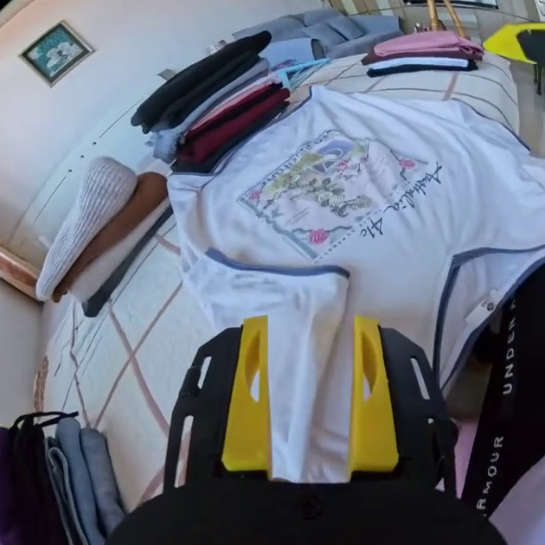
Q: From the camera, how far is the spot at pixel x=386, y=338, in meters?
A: ~0.094 meters.
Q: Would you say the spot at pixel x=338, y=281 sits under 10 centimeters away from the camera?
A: No.
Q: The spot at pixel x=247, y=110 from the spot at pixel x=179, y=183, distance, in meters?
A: ~0.274 meters.
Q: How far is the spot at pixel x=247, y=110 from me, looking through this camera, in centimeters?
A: ~58.9 centimeters.
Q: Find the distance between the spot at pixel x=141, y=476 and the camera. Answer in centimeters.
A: ~21.0 centimeters.
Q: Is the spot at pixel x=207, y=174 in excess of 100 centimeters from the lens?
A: No.
